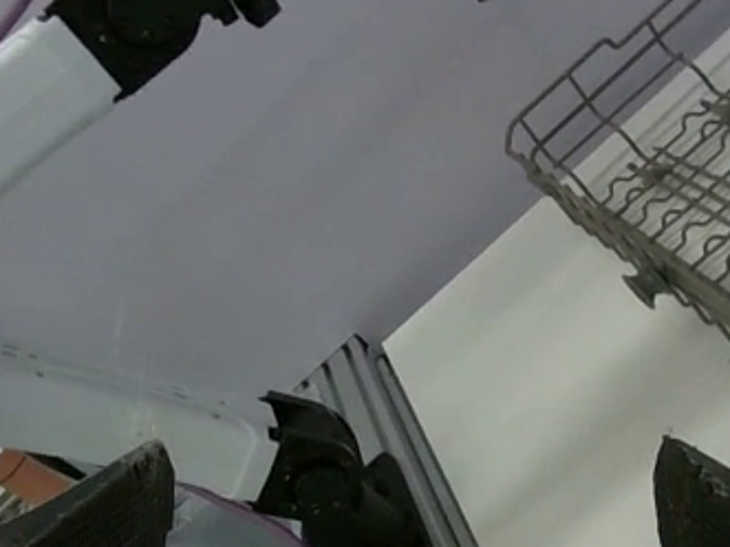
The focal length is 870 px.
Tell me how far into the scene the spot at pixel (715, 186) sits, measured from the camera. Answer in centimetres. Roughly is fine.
About 66 centimetres.

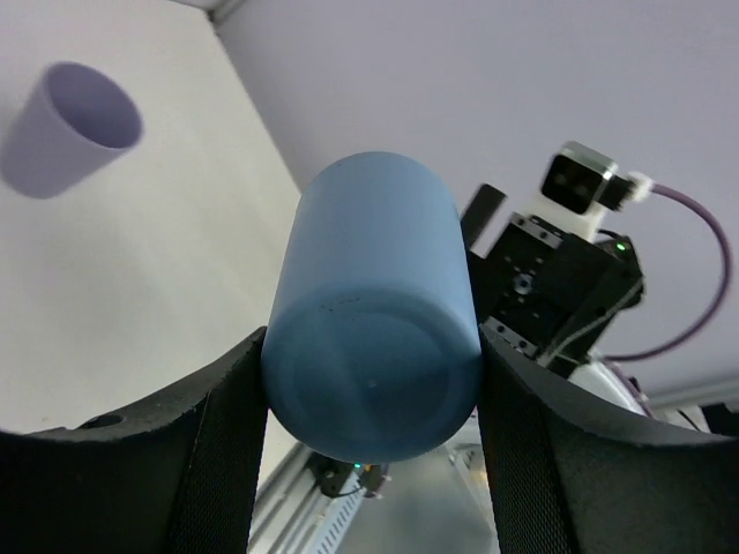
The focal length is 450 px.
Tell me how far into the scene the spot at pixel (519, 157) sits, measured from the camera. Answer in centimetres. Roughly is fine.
About 78 centimetres.

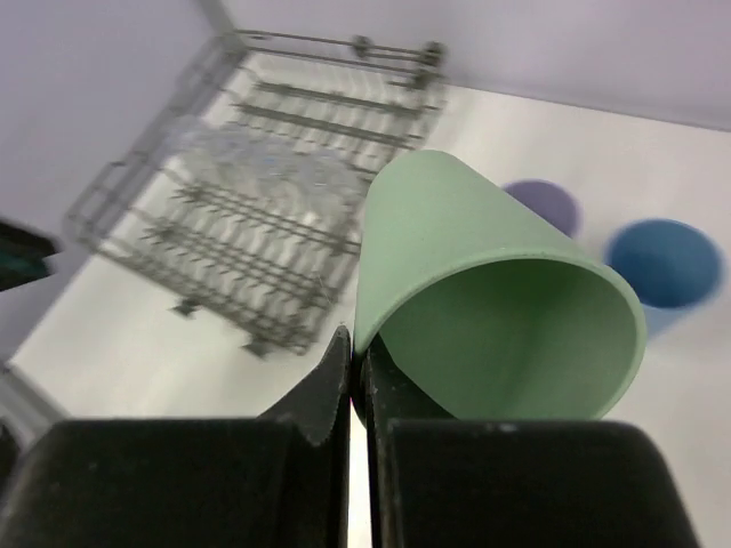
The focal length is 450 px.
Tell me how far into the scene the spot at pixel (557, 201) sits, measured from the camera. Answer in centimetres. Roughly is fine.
About 43 centimetres.

